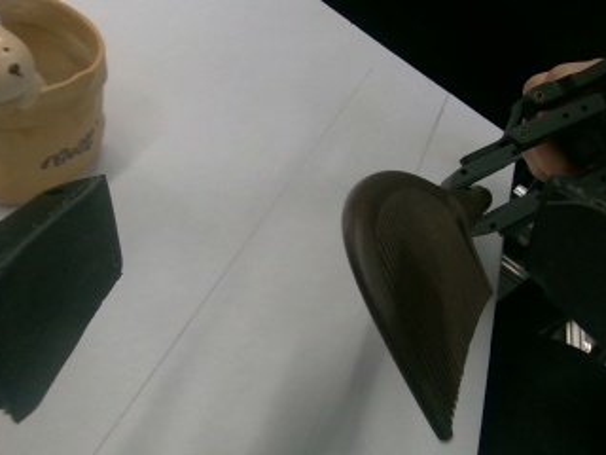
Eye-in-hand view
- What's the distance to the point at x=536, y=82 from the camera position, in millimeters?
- 228 mm
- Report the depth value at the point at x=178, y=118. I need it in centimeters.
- 30.1 cm
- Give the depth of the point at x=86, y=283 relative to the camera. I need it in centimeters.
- 7.4 cm
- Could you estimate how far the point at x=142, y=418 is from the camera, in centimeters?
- 19.7 cm
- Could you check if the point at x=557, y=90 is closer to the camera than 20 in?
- yes
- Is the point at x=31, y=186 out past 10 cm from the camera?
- yes
